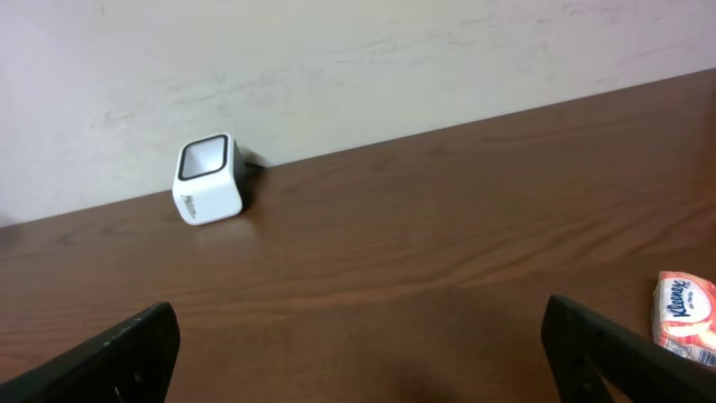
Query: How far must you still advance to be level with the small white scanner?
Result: 36.7 cm
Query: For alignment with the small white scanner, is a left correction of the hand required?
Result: yes
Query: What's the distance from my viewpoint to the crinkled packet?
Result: 22.6 cm
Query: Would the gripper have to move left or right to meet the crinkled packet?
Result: right
